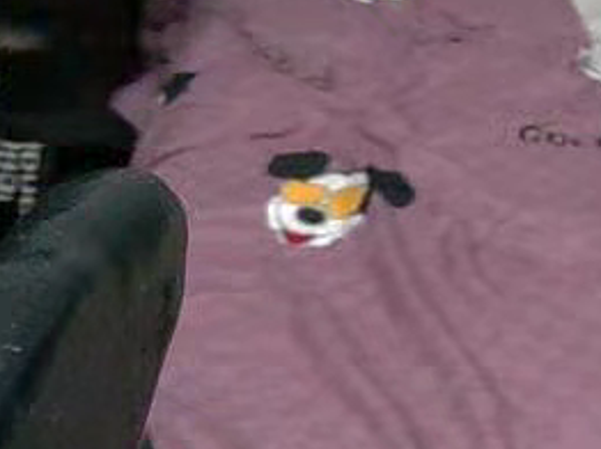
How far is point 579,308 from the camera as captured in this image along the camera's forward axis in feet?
2.037

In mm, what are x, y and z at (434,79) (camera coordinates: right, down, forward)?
(135, -146, 926)

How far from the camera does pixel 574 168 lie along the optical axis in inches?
30.31

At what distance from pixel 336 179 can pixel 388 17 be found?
32.8cm

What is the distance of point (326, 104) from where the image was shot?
90.1 centimetres

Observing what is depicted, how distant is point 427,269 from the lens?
0.686 meters

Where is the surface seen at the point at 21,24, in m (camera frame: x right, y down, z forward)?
(-0.314, -0.230, 1.102)

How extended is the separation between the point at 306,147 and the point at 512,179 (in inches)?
7.63

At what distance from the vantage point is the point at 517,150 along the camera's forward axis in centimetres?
80.1

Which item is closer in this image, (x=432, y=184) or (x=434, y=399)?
(x=434, y=399)

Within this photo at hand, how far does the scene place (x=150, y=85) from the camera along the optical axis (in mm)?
1252

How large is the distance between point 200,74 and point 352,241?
12.91 inches

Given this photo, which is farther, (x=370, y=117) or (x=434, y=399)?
(x=370, y=117)

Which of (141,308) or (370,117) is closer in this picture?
(141,308)

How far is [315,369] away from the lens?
0.616 metres

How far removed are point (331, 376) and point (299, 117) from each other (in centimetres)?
34.3

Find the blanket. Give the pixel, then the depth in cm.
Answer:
[370, 392], 59.1 cm

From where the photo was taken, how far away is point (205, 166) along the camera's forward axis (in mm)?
844
